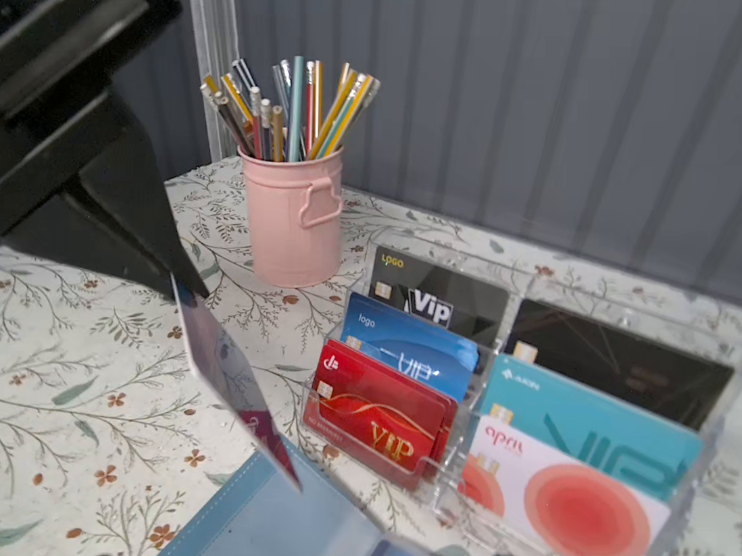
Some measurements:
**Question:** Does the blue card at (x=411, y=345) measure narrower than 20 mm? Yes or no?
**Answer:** No

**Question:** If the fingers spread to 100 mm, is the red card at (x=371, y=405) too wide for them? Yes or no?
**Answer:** No

